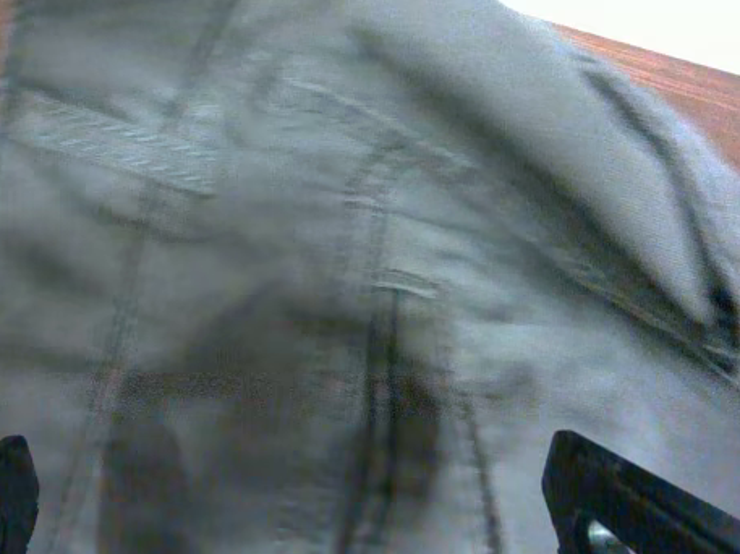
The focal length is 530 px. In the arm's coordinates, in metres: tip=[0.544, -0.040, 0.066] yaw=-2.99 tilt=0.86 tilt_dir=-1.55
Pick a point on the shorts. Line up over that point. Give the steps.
Shorts: pixel (340, 227)
Where the gripper would land: (257, 476)
Offset right in the image: about 0.027 m
Offset up in the image: about 0.086 m
Image right, in the arm's axes = (cos(yaw), sin(yaw)) = (cos(-2.99), sin(-2.99)) = (-0.989, -0.151)
Image up, in the arm's axes = (-sin(yaw), cos(yaw)) = (0.151, -0.989)
Move = offset right * image right + offset up * image up = 0.027 * (-0.989, -0.151) + 0.086 * (0.151, -0.989) = (-0.014, -0.089) m
Target = tip + move = (0.544, -0.040) + (-0.014, -0.089) = (0.530, -0.129) m
Length of the move = sqrt((-0.014)^2 + (-0.089)^2) = 0.090 m
Lined up already (within 0.02 m)? 0.090 >= 0.02, so no
